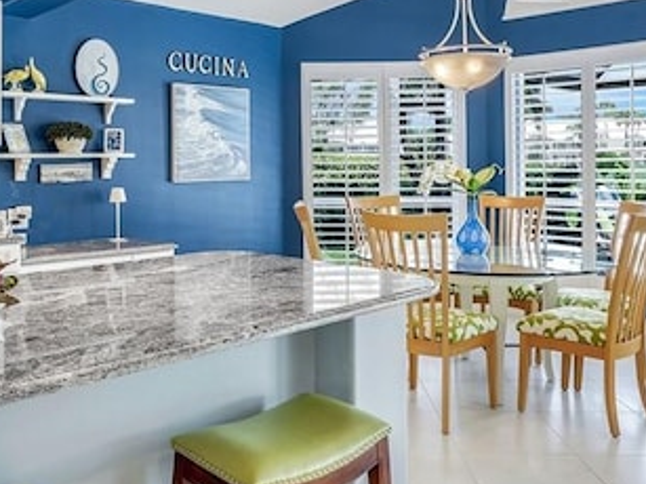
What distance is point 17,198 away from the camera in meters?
4.14

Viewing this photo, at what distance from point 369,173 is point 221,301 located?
4.11m

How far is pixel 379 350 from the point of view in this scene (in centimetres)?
215

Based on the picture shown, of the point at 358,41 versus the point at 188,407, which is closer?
the point at 188,407

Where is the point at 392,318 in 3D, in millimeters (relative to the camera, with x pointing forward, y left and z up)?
(2172, -223, -243)

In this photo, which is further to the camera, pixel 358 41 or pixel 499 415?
pixel 358 41

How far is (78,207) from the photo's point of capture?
14.7 feet

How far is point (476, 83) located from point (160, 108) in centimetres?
248

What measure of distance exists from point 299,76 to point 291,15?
0.55m

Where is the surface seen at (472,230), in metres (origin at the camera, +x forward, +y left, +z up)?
(3.95, -0.89, 0.08)

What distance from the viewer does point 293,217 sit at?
5.93 metres

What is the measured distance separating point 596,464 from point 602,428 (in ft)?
1.40

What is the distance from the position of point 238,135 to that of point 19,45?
6.30 ft

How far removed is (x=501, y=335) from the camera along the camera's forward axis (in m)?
3.82

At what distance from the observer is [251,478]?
1529 millimetres

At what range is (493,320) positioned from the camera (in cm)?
367

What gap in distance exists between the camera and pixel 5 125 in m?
4.02

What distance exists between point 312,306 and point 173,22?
3864mm

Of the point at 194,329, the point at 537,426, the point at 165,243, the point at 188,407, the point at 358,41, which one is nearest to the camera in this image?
the point at 194,329

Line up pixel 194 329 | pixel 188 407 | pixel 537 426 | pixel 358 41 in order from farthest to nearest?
pixel 358 41 > pixel 537 426 > pixel 188 407 > pixel 194 329

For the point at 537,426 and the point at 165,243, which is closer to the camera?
the point at 537,426

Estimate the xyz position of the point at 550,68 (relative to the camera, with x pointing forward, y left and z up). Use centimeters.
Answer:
(532, -187, 145)

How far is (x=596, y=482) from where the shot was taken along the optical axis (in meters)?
2.87
